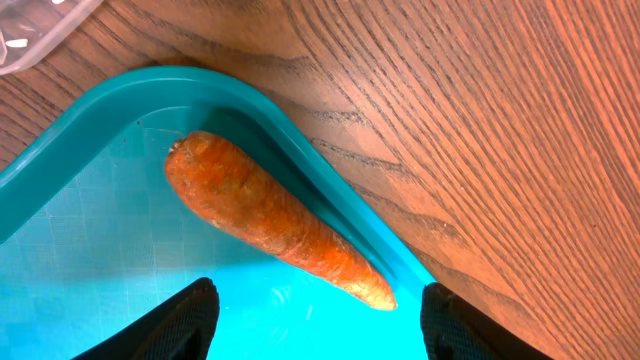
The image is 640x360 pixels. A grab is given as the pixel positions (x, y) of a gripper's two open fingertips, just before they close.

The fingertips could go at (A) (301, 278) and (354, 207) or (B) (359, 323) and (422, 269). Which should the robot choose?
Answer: A

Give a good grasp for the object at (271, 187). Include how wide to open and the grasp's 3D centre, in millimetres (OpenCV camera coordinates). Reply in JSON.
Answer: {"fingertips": [[267, 261], [338, 192]], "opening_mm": 44, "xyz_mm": [-8, 20, 142]}

